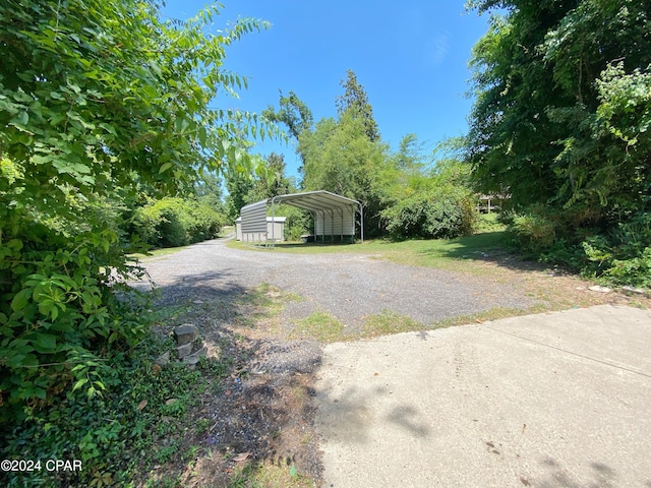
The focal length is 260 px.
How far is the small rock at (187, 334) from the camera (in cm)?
238.3
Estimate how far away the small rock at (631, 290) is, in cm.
395.1
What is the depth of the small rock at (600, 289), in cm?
419.9
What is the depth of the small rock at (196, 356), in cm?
229.1
